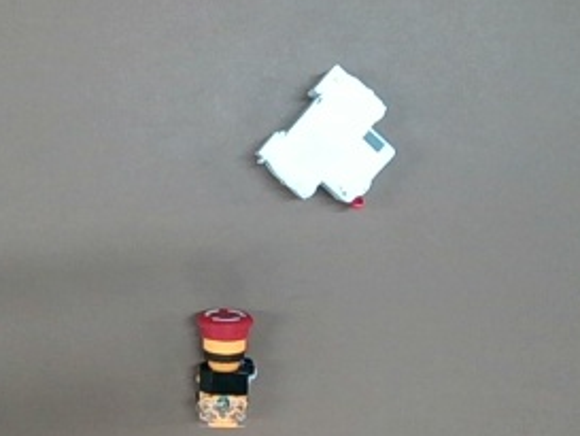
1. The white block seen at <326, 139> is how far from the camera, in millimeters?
537mm.
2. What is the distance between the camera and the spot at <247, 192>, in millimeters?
568mm.
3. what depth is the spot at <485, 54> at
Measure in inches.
22.9in.
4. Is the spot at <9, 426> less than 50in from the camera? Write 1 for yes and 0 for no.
1
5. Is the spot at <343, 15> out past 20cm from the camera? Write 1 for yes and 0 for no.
1
